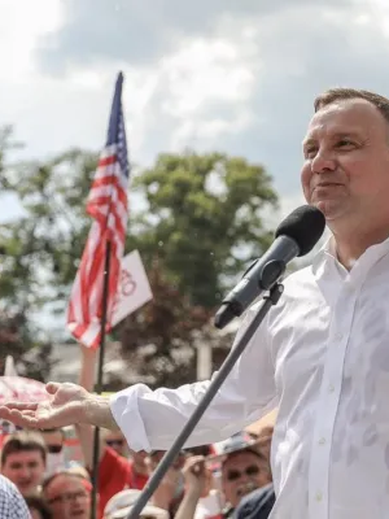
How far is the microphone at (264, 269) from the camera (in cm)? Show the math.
Edge pixels: (319, 210), (215, 327)
Real size across the view ≈ 32.2 cm
Apparent size = √((319 − 215)² + (327 − 210)²) = 157 px
Focal length ≈ 1240 px
Distance from the camera = focal length × real size ÷ apparent size = 1240 × 32.2 ÷ 157 = 254.3 cm
